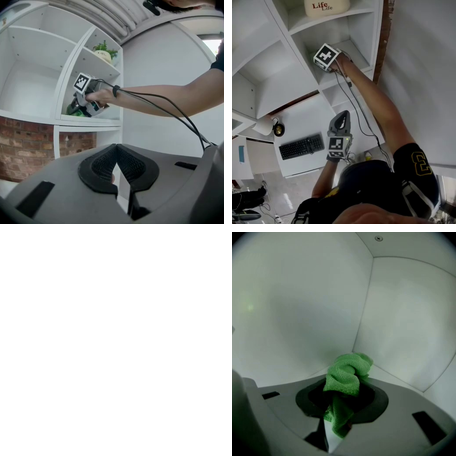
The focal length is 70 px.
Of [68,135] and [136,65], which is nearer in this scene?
[68,135]

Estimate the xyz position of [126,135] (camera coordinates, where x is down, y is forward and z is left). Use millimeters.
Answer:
(255, 672, -151)

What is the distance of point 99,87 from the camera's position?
0.909ft

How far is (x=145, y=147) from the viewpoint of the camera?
514 millimetres

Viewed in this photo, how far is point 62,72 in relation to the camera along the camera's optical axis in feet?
0.535

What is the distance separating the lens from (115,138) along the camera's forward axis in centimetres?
33.8

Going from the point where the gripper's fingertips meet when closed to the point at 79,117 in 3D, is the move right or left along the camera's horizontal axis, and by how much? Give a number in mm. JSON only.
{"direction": "left", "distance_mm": 116}

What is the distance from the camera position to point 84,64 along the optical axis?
0.302 meters

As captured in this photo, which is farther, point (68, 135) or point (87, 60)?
point (68, 135)

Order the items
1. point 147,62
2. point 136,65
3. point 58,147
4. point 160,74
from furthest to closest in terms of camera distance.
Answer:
point 136,65 > point 147,62 > point 160,74 > point 58,147

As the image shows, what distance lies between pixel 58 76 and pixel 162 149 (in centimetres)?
92.4

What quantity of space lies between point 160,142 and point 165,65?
0.724m

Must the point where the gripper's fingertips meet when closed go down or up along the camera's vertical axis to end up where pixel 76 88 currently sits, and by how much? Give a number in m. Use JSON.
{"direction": "up", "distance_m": 0.135}

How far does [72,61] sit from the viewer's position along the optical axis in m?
0.181

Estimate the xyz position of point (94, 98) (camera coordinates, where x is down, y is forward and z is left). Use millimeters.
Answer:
(-49, 236, 65)

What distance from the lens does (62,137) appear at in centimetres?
36.5

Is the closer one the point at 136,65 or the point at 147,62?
the point at 147,62

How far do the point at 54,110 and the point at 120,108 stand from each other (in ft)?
0.947

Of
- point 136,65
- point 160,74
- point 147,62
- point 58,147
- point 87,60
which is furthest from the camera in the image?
point 136,65

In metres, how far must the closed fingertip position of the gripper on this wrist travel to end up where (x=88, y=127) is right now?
0.140

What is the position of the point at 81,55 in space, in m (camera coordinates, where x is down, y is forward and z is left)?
(-0.268, 0.241, 0.149)

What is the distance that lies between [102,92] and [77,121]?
133 mm

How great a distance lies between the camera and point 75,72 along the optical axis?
14.02 inches

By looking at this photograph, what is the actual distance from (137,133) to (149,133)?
10.9cm

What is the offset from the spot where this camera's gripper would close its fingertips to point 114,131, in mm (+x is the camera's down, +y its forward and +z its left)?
(53, 239, -1)

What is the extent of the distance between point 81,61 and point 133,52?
90.3 centimetres

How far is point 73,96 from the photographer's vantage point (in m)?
0.392
